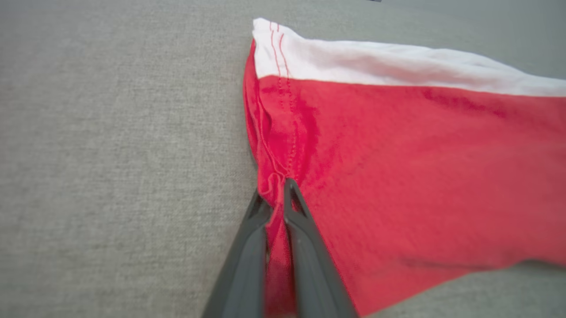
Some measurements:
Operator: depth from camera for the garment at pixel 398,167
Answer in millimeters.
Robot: 107 mm.
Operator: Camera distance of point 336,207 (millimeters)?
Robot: 93 mm.
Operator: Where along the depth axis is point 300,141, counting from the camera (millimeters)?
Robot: 107 mm.
